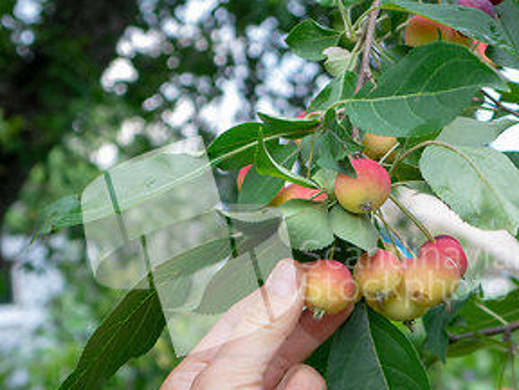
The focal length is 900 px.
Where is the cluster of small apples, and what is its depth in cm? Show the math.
Pixel: (390, 280)
Endpoints: (307, 293), (465, 269)
Size in the image = √((465 − 307)² + (293 − 269)²) = 160 px
Physical size ≈ 5.8 cm
Distance from the camera = focal length × physical size ÷ size in the image = 900 × 5.8 ÷ 160 = 32.6 cm
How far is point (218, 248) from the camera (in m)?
0.334
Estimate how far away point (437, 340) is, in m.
0.424
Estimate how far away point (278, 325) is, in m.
0.348
